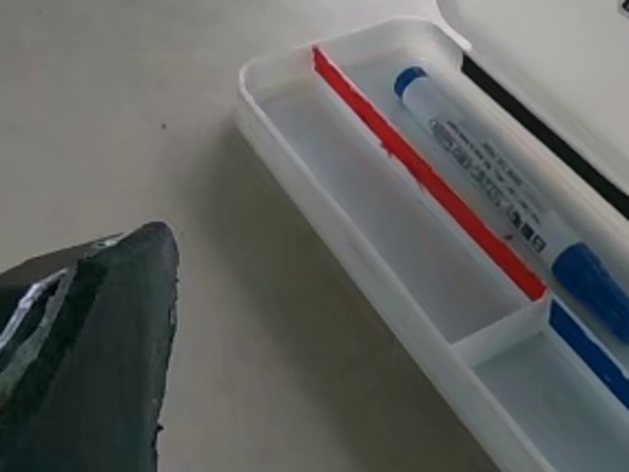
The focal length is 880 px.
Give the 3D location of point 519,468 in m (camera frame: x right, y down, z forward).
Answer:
(0.051, 0.058, 0.216)

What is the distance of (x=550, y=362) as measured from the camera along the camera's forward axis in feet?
0.795

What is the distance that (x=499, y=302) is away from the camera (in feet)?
0.842

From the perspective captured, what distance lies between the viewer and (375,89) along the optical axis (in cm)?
32.1

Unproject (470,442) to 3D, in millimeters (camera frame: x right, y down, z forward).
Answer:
(41, 53, 227)

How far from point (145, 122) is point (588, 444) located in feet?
0.593

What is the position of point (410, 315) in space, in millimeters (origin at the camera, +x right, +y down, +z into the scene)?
(27, 22, 242)

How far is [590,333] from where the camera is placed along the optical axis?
0.783 ft

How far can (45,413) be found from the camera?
6.8 cm

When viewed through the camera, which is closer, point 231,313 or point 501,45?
point 231,313

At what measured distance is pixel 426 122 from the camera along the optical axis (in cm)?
30.6

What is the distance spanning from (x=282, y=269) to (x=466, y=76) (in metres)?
0.113

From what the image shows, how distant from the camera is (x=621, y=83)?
0.894 feet

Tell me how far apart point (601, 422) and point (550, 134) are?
0.109m

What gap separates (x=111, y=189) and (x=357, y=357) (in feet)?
0.331

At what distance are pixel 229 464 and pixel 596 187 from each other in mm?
148

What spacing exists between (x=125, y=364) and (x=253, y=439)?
148mm

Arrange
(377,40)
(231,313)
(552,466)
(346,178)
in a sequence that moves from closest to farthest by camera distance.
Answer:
(552,466)
(231,313)
(346,178)
(377,40)

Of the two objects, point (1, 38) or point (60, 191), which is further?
point (1, 38)

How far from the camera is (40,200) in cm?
28.3

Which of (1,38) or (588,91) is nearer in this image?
(588,91)

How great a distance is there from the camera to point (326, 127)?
307mm

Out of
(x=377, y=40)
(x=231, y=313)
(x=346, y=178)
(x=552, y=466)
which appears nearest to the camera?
(x=552, y=466)
